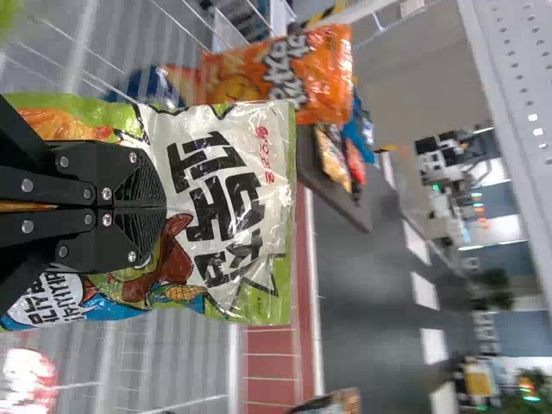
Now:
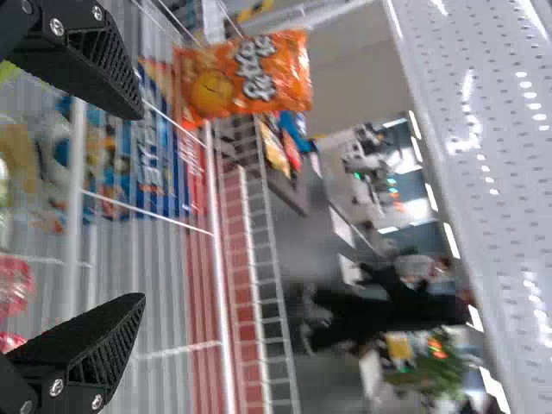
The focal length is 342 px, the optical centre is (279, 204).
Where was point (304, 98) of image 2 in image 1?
[342, 106]
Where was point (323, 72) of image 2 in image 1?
[396, 76]
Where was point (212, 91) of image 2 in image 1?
[234, 99]
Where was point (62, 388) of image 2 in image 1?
on the gripper
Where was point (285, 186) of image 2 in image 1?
[346, 201]
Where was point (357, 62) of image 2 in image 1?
[435, 64]
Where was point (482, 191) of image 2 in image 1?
out of view
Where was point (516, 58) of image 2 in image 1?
out of view
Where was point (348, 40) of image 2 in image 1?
[425, 41]
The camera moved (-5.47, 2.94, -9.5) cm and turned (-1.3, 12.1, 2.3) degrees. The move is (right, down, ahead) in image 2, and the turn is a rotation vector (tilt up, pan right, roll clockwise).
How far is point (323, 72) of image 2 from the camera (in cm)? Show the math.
Match in image 1: (396, 76)
Lens distortion: small
Corrected for the turn = (396, 76) rotated by (1.3, -12.1, -2.3) degrees = (315, 70)
Parallax in x = 315 − 323 = -8 px, too small to triangulate
Depth by eye ≈ 209.4 cm
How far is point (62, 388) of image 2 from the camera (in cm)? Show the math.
Match in image 1: it moves with the camera, so can't triangulate
Depth by eye ≈ 9.3 cm
